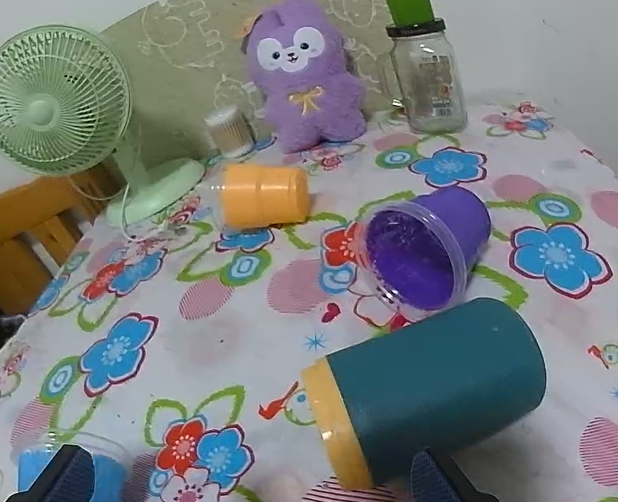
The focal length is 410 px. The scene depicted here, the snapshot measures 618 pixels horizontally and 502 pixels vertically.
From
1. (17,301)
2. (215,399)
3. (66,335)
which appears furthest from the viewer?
(17,301)

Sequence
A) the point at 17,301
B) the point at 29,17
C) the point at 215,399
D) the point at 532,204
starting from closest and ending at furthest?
the point at 215,399, the point at 532,204, the point at 29,17, the point at 17,301

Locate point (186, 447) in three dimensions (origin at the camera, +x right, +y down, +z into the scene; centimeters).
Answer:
(-7.4, 11.9, 22.3)

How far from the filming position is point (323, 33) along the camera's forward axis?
0.500 meters

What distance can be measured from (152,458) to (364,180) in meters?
0.335

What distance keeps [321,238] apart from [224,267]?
0.093 m

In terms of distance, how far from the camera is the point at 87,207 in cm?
69.6

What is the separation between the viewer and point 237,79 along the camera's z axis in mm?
603

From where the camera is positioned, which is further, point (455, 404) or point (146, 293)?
point (146, 293)

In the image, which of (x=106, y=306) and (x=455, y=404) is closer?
(x=455, y=404)

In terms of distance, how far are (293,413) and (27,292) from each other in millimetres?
933

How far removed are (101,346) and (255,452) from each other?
0.690 feet

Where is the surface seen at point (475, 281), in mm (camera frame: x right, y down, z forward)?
(116, 17, 270)

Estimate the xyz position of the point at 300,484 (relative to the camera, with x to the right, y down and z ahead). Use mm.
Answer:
(-2, 119, 187)

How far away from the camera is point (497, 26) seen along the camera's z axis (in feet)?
1.685

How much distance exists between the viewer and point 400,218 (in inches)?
10.37

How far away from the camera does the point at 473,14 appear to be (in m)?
0.509

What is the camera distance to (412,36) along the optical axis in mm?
420

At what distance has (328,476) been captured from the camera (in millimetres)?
186

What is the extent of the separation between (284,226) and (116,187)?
1.524ft

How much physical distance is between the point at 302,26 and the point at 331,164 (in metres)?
0.204

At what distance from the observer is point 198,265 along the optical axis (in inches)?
15.56
